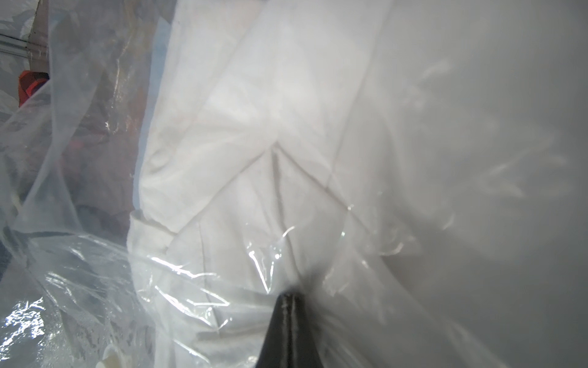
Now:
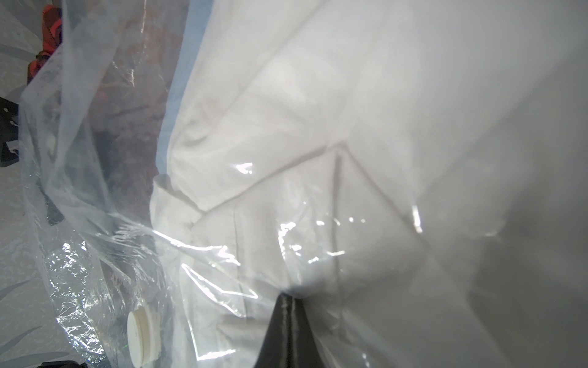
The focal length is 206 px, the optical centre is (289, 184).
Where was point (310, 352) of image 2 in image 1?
on the gripper
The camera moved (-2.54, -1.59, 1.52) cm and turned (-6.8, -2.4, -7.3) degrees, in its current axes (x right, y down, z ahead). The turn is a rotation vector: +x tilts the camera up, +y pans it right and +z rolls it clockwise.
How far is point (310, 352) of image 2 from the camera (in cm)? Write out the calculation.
In image 1: it moves with the camera, so can't triangulate
Depth: about 6.2 cm
